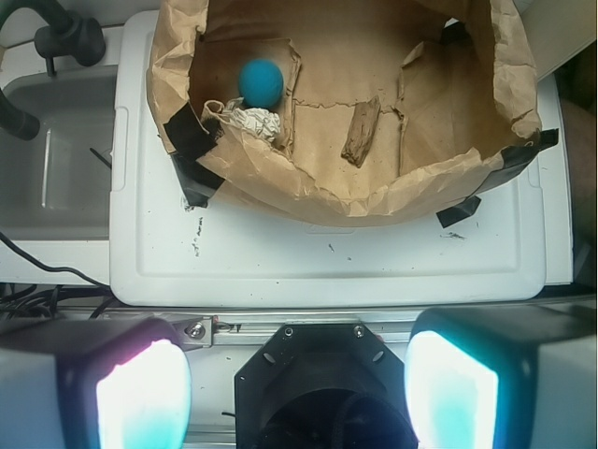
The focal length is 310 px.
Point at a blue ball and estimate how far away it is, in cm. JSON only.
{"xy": [260, 79], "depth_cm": 26.4}
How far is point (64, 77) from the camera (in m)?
0.314
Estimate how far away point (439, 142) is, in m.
0.285
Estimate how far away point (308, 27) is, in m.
0.290
